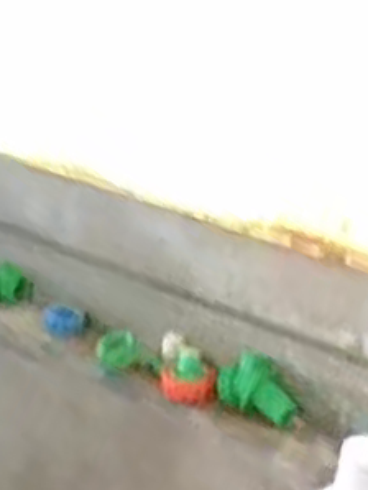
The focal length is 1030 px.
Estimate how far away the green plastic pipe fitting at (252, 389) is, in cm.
71.2
